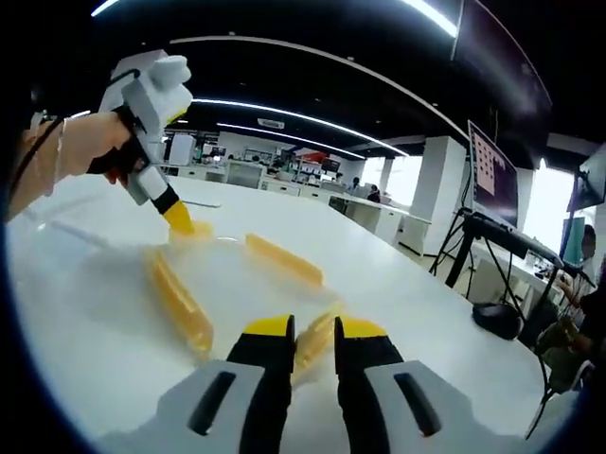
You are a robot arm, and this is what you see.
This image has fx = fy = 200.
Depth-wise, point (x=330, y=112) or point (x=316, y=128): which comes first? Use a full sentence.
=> Of point (x=330, y=112) and point (x=316, y=128), the one in front from the camera's view is point (x=330, y=112).
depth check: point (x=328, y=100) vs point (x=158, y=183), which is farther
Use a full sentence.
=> Ranking point (x=328, y=100) and point (x=158, y=183) by depth, the farther comes out as point (x=328, y=100).
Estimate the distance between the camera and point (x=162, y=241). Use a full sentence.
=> Judging by eye, point (x=162, y=241) is 0.7 ft from the camera.
